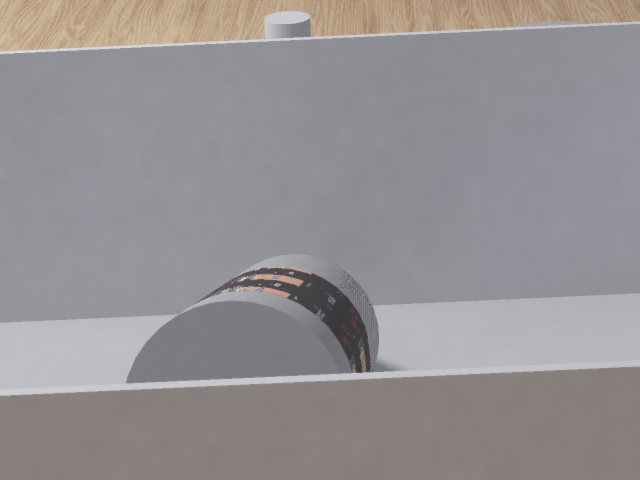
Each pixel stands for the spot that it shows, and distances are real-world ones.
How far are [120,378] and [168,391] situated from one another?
1.196ft

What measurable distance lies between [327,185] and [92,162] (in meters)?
0.136

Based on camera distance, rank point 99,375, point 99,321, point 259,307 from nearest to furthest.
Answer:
point 259,307 < point 99,375 < point 99,321

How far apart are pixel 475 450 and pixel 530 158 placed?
1.327 ft

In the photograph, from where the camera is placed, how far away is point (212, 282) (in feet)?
3.227

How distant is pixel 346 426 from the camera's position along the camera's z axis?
570 millimetres

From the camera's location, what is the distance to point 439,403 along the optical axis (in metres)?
0.566

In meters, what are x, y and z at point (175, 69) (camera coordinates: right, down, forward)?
(-0.081, -0.096, 0.930)

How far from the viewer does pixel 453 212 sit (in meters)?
0.968

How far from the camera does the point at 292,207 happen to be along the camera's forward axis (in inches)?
37.99

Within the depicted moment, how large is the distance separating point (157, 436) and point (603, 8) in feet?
3.514

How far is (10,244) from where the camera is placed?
0.972 metres

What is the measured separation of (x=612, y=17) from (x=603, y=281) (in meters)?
0.592

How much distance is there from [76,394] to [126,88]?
397 millimetres

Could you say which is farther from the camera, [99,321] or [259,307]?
[99,321]

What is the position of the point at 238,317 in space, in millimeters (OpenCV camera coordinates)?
(-31, 30, 633)

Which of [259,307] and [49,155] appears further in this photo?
[49,155]

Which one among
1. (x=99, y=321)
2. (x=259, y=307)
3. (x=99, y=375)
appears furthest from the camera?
(x=99, y=321)

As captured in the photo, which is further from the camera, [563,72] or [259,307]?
[563,72]

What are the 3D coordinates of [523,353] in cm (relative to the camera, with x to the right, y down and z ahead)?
(11.4, 6.4, 92.7)

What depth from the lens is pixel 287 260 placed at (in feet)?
2.701

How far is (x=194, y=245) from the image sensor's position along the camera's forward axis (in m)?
0.974

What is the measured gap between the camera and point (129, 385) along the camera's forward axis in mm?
565
